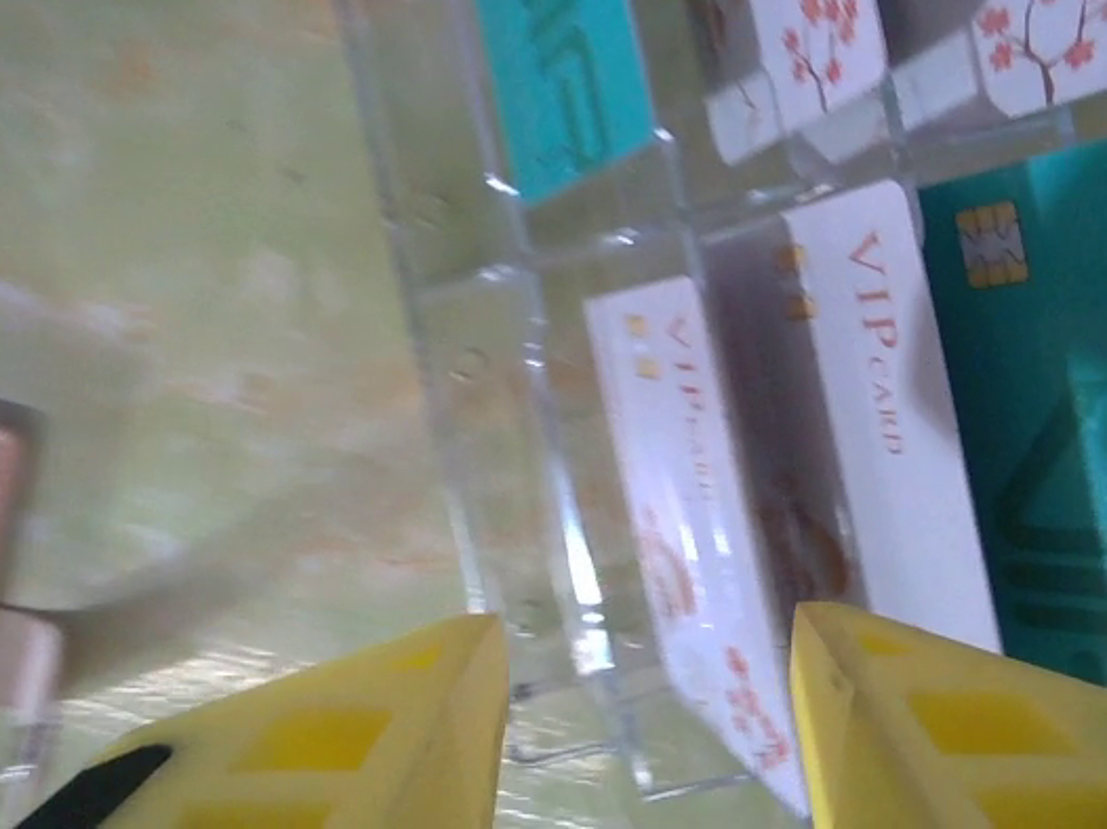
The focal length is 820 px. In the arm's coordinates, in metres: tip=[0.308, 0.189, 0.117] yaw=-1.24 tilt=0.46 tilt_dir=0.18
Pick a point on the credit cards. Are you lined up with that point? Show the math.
Credit cards: pixel (880, 388)
Where the gripper would land: (620, 514)
Gap right in the image ≈ 0.034 m
Gap up in the image ≈ 0.028 m
Image right, in the arm's axes = (cos(yaw), sin(yaw)) = (cos(-1.24), sin(-1.24)) = (0.325, -0.946)
Image up, in the arm's axes = (-sin(yaw), cos(yaw)) = (0.946, 0.325)
Move = gap right * image right + gap up * image up = 0.034 * (0.325, -0.946) + 0.028 * (0.946, 0.325) = (0.038, -0.023) m
New position = tip + move = (0.308, 0.189) + (0.038, -0.023) = (0.346, 0.166) m
Length of the move = sqrt(0.038^2 + (-0.023)^2) = 0.044 m
Lined up (within 0.02 m)? 0.044 >= 0.02, so no
